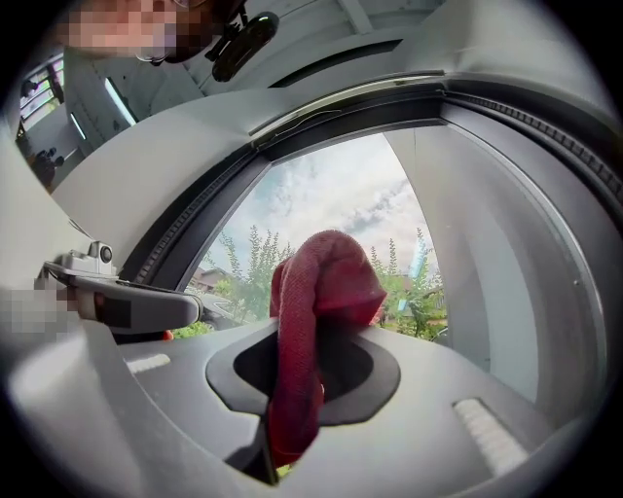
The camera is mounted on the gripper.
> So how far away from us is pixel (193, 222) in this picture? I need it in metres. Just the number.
0.299
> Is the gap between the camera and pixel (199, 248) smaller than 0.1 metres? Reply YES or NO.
NO
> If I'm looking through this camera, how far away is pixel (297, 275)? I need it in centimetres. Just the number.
7.5
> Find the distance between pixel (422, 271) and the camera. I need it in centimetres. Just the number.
174.5
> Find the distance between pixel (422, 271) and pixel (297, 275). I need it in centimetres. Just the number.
230.3
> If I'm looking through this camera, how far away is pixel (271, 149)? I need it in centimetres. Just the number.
49.0
